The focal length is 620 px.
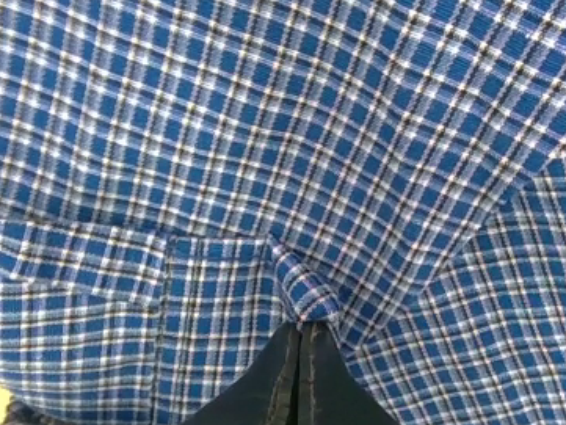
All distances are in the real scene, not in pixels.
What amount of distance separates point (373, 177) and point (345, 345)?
47 millimetres

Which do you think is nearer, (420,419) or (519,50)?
(519,50)

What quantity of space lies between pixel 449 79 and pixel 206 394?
0.316 ft

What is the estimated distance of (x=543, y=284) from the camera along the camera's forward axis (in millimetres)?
136

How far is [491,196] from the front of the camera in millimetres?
123

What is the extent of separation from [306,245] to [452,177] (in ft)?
0.131

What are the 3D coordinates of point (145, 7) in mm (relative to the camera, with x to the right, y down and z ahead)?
(-27, -41, 128)

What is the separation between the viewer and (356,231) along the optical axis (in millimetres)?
141

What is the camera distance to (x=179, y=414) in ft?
0.518

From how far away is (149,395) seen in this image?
15.6 centimetres

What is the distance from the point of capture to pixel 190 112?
136mm

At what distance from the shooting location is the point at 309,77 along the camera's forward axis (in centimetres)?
12.9

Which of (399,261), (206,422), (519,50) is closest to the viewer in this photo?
(206,422)

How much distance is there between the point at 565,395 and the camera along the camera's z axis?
14.8cm

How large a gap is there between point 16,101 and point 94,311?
5.0cm

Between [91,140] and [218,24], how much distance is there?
0.039m

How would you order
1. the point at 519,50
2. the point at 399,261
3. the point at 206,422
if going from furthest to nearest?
1. the point at 399,261
2. the point at 519,50
3. the point at 206,422

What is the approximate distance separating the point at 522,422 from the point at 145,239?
0.352 feet

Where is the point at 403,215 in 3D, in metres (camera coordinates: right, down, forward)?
(0.026, 0.001, 0.132)

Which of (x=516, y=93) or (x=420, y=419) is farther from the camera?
(x=420, y=419)

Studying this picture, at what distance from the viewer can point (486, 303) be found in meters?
0.145

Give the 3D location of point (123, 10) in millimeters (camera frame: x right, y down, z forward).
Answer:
(-32, -40, 129)

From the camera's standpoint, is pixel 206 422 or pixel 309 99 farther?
pixel 309 99
